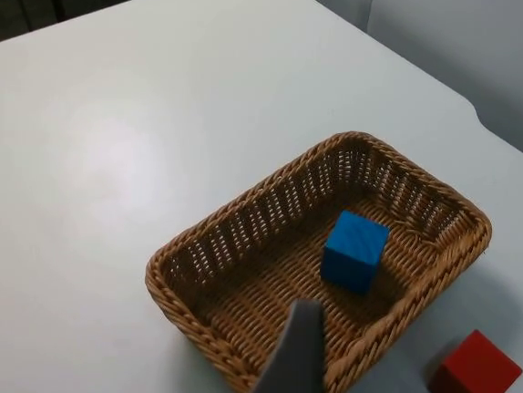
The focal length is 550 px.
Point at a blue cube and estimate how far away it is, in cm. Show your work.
Location: (354, 249)
Edges: (339, 285), (366, 218)
Apparent span = sqrt((366 - 339)^2 + (285 - 218)^2) = 72 px
True span ≈ 7.0 cm
Depth = focal length * true span / apparent span = 550 * 7.0 / 72 = 53.5 cm
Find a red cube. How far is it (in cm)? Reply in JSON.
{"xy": [476, 368], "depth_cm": 45.4}
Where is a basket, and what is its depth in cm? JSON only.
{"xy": [256, 200], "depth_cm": 54.4}
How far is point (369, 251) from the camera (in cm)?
50.8
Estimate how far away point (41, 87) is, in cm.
72.8
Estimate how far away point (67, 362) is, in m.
0.48
